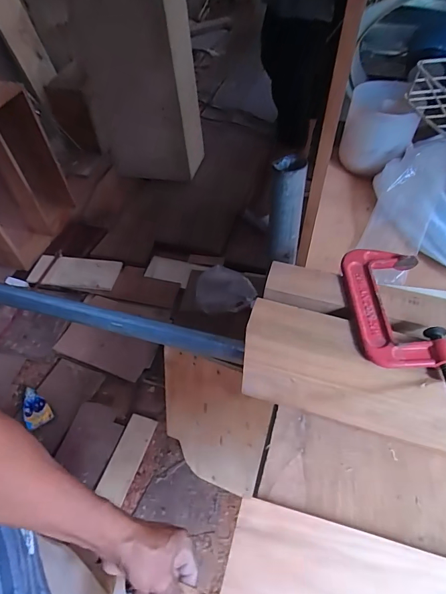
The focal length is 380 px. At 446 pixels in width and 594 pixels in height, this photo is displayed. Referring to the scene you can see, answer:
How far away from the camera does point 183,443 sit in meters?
1.161

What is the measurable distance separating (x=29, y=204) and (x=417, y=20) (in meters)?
1.624

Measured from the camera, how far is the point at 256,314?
45.0 cm

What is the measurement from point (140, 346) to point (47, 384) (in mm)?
364

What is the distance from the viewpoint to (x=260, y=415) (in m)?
0.938

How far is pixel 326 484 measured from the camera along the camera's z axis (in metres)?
0.519

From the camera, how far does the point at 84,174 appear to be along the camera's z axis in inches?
85.30

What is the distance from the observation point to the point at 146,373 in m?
1.410

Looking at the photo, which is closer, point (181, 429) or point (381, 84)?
point (381, 84)

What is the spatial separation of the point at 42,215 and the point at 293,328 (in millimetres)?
1714

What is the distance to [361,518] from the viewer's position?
19.42 inches

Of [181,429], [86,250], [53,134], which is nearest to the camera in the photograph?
[181,429]

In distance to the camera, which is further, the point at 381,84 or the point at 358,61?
the point at 358,61

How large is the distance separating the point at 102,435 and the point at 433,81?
125.6cm

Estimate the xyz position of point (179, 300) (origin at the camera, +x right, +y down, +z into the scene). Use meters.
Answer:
(-0.180, 0.013, 1.583)

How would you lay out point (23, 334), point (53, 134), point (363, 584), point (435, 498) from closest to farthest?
point (363, 584), point (435, 498), point (23, 334), point (53, 134)

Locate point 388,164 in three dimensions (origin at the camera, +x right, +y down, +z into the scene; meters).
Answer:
(0.354, -0.282, 0.811)

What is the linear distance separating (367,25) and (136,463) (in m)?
1.292

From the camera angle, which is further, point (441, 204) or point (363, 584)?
point (441, 204)

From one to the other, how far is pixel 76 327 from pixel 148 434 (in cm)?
51.8

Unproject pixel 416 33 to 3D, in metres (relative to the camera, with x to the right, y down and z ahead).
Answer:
(0.436, -0.593, 0.855)

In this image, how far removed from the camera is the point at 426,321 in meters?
0.445

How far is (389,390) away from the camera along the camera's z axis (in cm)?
45.2
